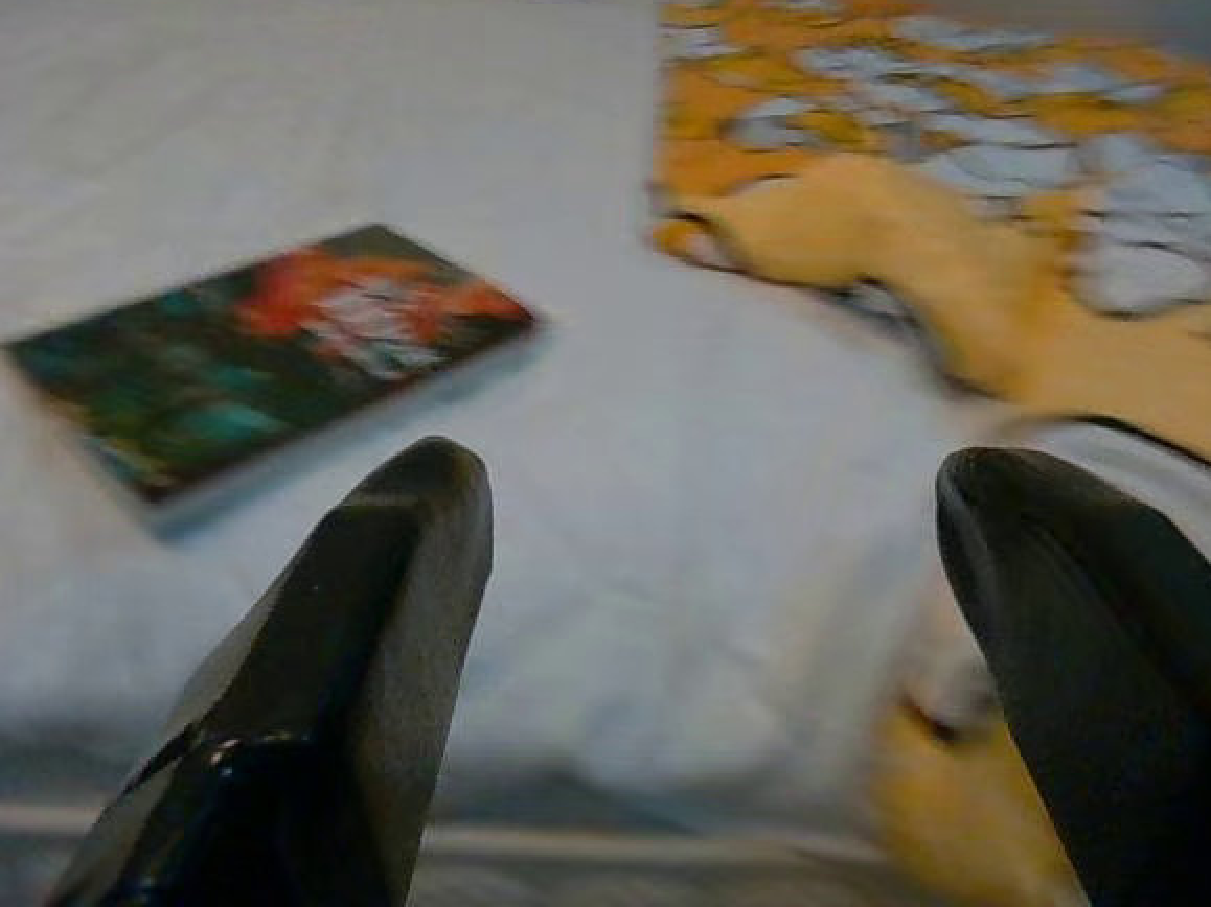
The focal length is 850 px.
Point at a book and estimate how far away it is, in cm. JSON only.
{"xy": [266, 354], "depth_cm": 38.5}
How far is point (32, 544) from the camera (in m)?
0.32
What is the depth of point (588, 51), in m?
0.90
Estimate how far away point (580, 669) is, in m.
0.31
